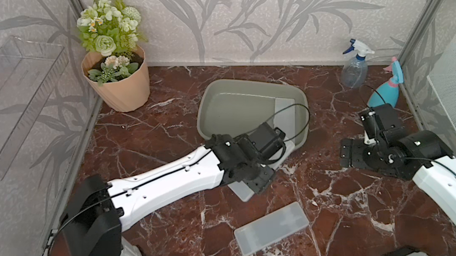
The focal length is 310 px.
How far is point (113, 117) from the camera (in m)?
1.08
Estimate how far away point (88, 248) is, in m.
0.42
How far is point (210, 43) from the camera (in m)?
1.20
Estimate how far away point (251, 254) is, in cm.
79.6
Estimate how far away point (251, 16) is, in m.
1.11
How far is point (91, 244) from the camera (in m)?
0.41
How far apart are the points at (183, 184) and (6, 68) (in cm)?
58.0
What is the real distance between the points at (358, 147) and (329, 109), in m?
0.40
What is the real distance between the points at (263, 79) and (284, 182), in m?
0.41
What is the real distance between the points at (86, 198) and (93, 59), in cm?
70.4
